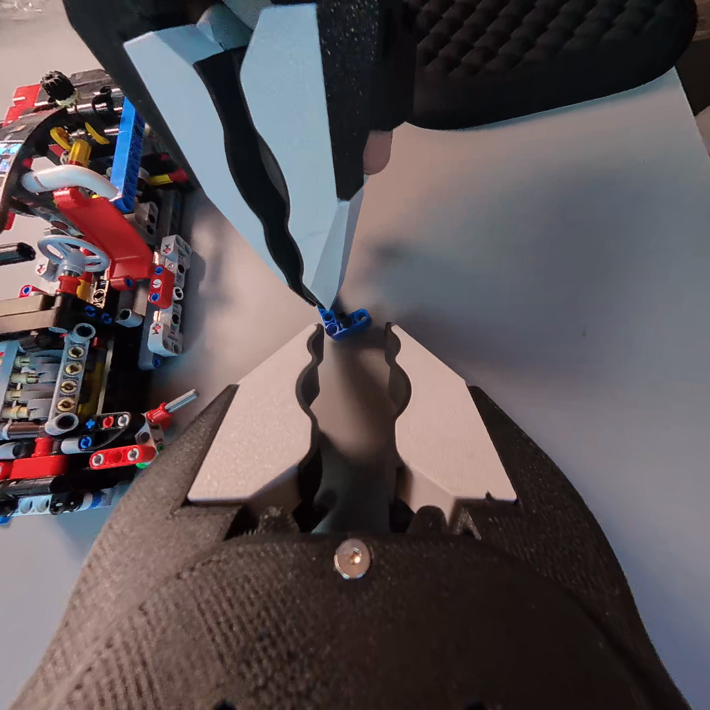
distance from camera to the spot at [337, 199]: 93 millimeters
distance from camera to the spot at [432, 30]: 189 millimeters
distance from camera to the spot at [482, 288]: 157 millimeters
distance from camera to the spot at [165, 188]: 191 millimeters
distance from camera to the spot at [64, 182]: 130 millimeters
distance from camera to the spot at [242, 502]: 62 millimeters
